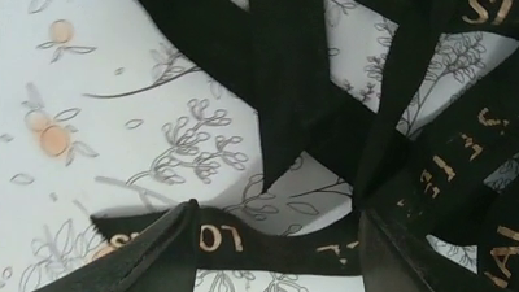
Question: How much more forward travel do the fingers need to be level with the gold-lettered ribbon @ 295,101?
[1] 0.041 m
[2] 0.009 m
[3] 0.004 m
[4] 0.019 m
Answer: [1]

